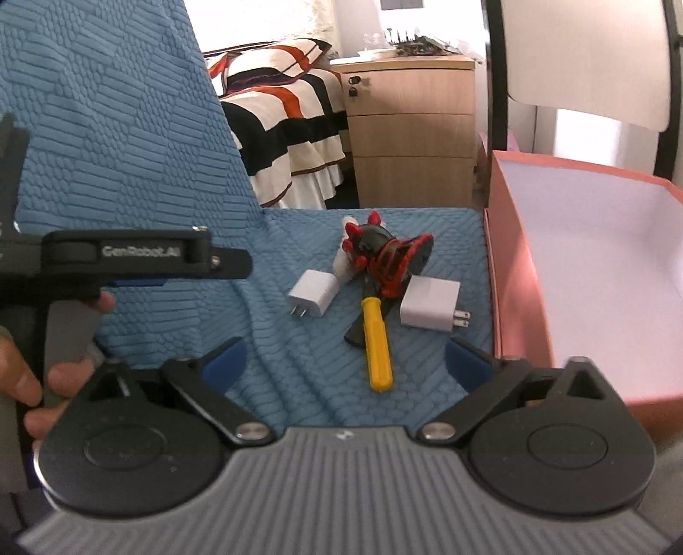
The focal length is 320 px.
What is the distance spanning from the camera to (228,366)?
0.344 feet

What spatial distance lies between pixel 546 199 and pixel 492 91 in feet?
0.497

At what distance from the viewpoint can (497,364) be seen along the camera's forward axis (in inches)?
3.37

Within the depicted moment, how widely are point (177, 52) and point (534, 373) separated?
1.634 ft

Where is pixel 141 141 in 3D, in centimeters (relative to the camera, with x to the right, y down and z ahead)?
(-25.9, -16.0, 31.3)

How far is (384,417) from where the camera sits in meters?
0.232

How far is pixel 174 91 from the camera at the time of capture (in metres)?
0.332

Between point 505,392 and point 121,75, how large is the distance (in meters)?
0.445

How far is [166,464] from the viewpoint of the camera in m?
0.042

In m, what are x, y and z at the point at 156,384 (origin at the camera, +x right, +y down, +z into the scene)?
(-0.053, 0.032, 0.072)

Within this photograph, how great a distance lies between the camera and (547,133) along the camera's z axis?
3.285ft

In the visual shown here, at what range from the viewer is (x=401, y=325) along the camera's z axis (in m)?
0.304

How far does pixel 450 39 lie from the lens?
104.0 centimetres

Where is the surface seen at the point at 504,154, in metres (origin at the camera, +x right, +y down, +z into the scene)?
(0.194, -0.139, 0.334)

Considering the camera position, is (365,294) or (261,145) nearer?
(365,294)

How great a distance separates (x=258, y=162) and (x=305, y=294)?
0.398 meters

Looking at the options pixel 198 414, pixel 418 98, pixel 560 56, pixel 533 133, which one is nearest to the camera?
pixel 198 414

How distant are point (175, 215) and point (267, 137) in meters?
0.318

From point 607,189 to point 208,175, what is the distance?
0.567 metres

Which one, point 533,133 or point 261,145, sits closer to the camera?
point 261,145

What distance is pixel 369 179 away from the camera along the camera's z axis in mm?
1067

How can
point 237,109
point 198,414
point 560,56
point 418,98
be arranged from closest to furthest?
point 198,414 < point 560,56 < point 237,109 < point 418,98

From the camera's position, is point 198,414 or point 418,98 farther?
point 418,98
